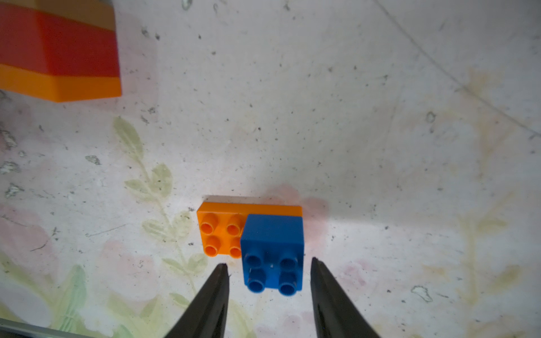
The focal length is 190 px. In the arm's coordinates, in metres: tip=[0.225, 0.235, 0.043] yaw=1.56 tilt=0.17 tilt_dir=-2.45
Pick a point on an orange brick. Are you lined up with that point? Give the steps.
Orange brick: pixel (219, 231)
Where the gripper would land: (269, 273)
Offset right in the picture ≈ -0.033 m
Offset up in the picture ≈ 0.005 m
Picture right, in the arm's axes = (cos(yaw), sin(yaw)) = (cos(1.56), sin(1.56)) = (0.011, 1.000)
Picture up, in the arm's axes = (-sin(yaw), cos(yaw)) = (-1.000, 0.011)
Move = offset right × picture right + offset up × picture up = -0.033 × (0.011, 1.000) + 0.005 × (-1.000, 0.011) = (-0.005, -0.033) m
Target = tip + move = (0.225, 0.235) + (-0.005, -0.033) = (0.220, 0.202) m
Length of the move = √((-0.005)² + (-0.033)²) = 0.033 m
Lined up (within 0.02 m)? 0.033 ≥ 0.02, so no
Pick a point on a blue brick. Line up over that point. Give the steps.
Blue brick: pixel (272, 233)
Where the gripper would land: (269, 273)
Offset right in the picture ≈ 0.001 m
Offset up in the picture ≈ 0.017 m
Picture right, in the arm's axes = (cos(yaw), sin(yaw)) = (cos(1.56), sin(1.56)) = (0.011, 1.000)
Picture up, in the arm's axes = (-sin(yaw), cos(yaw)) = (-1.000, 0.011)
Move = offset right × picture right + offset up × picture up = 0.001 × (0.011, 1.000) + 0.017 × (-1.000, 0.011) = (-0.017, 0.001) m
Target = tip + move = (0.225, 0.235) + (-0.017, 0.001) = (0.208, 0.236) m
Length of the move = √((-0.017)² + 0.001²) = 0.017 m
Lined up before the move (within 0.02 m)? 0.017 < 0.02, so yes
